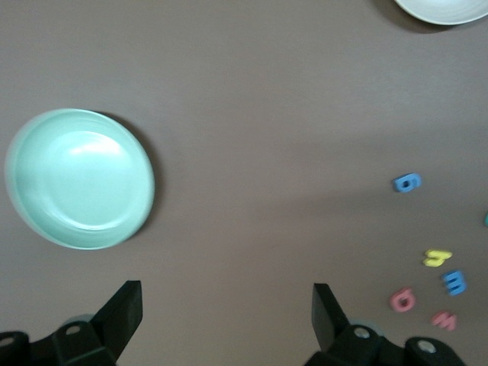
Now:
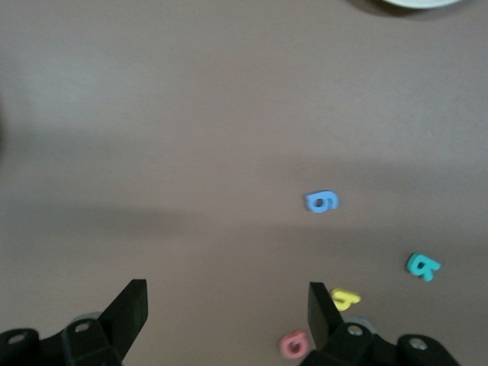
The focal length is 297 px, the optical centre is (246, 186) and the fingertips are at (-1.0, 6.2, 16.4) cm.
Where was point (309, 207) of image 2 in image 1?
[399, 189]
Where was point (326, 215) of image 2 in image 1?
[413, 192]
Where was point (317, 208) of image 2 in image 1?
[405, 188]
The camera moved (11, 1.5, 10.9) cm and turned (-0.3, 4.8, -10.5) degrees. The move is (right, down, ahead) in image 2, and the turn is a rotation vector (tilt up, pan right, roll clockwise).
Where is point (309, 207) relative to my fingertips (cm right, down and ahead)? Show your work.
In image 1: (399, 189)
Lens distortion: small
With the camera's turn undone = (399, 189) rotated by (0.3, -4.8, 10.5) degrees = (366, 212)
Parallax in x = 366 - 309 = 57 px
Pixels from centre = 366 - 246 = 120 px
Depth = (focal length · move right - pixels from centre · move ahead) / parallax = (297 · 11 - 120 · 10.9) / 57 = (3267 - 1308) / 57 = 1959 / 57 = 34.4 cm
Right of the camera = (x - centre x) · depth / focal length = (309 - 246) · 34.4 / 297 = 7.3 cm
Down from the camera = (y - centre y) · depth / focal length = (207 - 186) · 34.4 / 297 = 2.4 cm
From the fingertips = (right, down, depth) - fingertips = (7.3, 2.4, 34.4) - (-1.0, 6.2, 16.4) = (8.3, -3.8, 18.0) cm
Between the fingers? no
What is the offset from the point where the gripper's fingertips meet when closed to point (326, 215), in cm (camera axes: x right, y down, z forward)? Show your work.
In image 1: (413, 192)
Lens distortion: small
With the camera's turn undone = (413, 192) rotated by (0.3, -4.8, 10.5) degrees = (378, 217)
Parallax in x = 378 - 326 = 52 px
Pixels from centre = 378 - 246 = 132 px
Depth = (focal length · move right - pixels from centre · move ahead) / parallax = (297 · 11 - 132 · 10.9) / 52 = (3267 - 1438.8) / 52 = 1828.2 / 52 = 35.2 cm
Right of the camera = (x - centre x) · depth / focal length = (326 - 246) · 35.2 / 297 = 9.5 cm
Down from the camera = (y - centre y) · depth / focal length = (215 - 186) · 35.2 / 297 = 3.4 cm
From the fingertips = (right, down, depth) - fingertips = (9.5, 3.4, 35.2) - (-1.0, 6.2, 16.4) = (10.5, -2.8, 18.8) cm
Between the fingers? no
